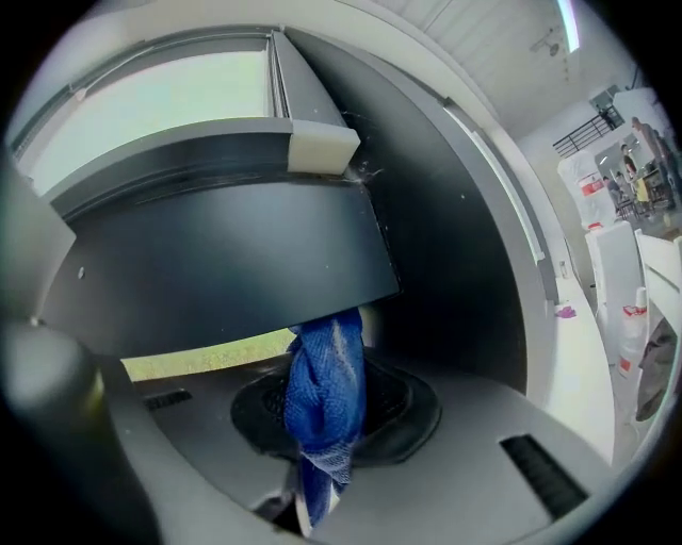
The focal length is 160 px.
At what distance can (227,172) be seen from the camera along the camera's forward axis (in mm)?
52

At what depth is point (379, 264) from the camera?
7.0cm

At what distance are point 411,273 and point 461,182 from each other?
1.60 inches

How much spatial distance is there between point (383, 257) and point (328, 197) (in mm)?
36

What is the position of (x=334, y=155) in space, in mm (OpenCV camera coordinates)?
(-3, -53, 66)

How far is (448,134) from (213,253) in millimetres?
95

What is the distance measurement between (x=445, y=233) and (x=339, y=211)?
4.4 cm

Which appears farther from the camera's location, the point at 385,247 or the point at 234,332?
the point at 385,247

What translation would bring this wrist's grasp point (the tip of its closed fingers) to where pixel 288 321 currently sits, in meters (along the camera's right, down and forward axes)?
(-0.011, -0.034, -0.054)

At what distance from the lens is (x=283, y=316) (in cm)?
5.3

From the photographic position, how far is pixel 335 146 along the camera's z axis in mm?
61

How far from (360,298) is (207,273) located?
58 millimetres

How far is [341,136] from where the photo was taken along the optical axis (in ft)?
0.195

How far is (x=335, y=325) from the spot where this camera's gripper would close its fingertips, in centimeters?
3.5

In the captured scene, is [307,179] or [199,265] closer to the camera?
[199,265]

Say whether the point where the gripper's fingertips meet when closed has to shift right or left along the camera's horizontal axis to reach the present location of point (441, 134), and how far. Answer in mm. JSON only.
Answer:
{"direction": "right", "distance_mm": 43}

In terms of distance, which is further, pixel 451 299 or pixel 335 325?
pixel 335 325

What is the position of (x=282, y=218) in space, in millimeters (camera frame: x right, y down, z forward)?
(-23, -19, 59)

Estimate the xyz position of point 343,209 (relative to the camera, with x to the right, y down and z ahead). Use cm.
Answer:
(0.1, -2.7, 7.0)

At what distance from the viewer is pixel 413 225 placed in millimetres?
61

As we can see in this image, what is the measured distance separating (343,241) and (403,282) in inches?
1.32

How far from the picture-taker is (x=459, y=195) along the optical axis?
45 mm

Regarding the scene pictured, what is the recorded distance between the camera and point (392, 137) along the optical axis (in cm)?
5.6

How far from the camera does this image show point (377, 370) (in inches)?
2.81
